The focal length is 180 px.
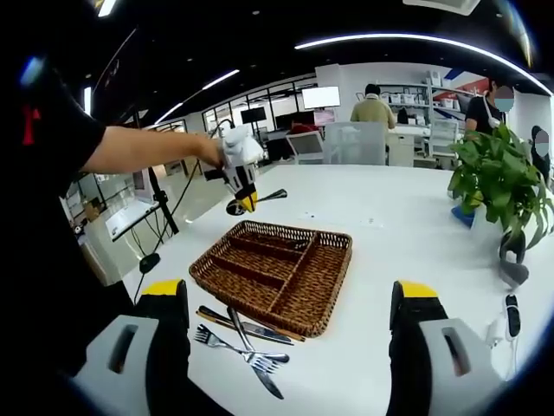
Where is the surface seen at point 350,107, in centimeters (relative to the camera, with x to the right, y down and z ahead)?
(184.5, -278.8, 467.1)

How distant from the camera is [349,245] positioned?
1.292ft

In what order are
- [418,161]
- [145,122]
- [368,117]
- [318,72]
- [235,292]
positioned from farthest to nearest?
[145,122], [318,72], [418,161], [368,117], [235,292]

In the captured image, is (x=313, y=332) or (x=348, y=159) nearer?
(x=313, y=332)

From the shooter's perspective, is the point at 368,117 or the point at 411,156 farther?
the point at 411,156

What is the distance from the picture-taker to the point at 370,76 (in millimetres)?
3883

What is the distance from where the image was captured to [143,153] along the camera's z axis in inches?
10.10

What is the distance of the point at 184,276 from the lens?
44.7 centimetres

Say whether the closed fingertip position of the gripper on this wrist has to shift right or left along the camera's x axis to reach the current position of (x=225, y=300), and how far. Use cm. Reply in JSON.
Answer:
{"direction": "left", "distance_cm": 15.0}

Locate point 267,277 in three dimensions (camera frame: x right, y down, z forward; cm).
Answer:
(-4.3, 16.7, 37.3)

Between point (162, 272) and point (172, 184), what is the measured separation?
5.754 m

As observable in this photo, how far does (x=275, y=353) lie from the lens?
0.780ft

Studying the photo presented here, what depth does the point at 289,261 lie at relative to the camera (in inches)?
17.38

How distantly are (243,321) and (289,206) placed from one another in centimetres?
48.6

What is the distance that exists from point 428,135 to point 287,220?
253.4cm

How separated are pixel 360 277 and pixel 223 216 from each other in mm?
595

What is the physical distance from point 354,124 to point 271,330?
4.041 ft

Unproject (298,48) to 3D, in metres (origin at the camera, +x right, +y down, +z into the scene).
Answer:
(0.238, -3.465, 3.082)

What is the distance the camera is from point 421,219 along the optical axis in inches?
18.75

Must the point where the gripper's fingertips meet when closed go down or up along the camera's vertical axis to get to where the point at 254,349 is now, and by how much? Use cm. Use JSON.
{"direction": "down", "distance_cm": 21.5}

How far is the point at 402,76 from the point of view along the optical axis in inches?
131.05

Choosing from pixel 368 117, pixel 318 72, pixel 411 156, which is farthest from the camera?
pixel 318 72

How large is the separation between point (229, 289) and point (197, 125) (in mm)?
7225

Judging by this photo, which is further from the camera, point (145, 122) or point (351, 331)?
point (145, 122)

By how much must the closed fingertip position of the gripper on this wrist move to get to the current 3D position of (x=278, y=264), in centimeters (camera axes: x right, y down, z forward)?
(-3.5, 10.5, 31.5)

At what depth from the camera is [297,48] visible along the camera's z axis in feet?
9.770

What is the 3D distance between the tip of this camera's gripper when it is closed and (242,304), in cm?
25.2
